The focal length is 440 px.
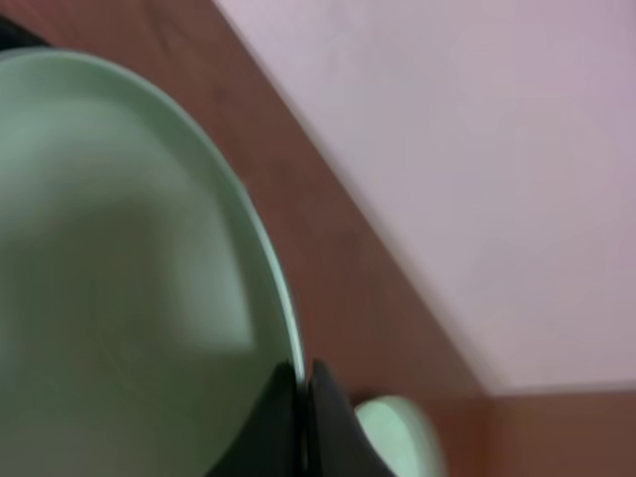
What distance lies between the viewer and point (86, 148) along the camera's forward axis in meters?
0.113

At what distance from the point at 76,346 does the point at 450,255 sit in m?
0.586

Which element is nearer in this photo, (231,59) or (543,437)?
(231,59)

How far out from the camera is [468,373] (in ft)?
2.356

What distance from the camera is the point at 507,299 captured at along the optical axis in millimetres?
676

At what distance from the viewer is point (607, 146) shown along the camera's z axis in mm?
482

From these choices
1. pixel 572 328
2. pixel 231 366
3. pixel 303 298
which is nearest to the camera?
pixel 231 366

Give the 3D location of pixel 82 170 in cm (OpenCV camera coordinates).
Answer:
(-6.4, -1.8, 11.4)

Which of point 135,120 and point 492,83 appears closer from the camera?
point 135,120

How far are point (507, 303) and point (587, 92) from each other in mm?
343

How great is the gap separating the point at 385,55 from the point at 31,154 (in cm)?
41.6

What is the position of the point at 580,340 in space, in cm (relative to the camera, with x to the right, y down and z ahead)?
(41.2, 16.0, 69.7)

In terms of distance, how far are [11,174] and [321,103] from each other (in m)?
0.438

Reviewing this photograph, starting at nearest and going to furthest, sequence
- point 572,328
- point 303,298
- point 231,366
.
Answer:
point 231,366 → point 303,298 → point 572,328

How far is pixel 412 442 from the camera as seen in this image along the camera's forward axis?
50.4cm

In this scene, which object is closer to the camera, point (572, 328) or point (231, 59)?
point (231, 59)

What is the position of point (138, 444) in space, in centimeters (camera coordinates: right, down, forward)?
(-4.7, 5.3, 11.0)

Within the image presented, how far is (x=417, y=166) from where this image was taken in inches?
21.62

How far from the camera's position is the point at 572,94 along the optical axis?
1.478ft

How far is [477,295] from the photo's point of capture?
685 millimetres

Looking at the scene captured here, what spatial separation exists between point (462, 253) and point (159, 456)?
22.90 inches

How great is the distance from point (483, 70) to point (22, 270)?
45.6 cm

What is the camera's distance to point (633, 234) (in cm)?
55.1
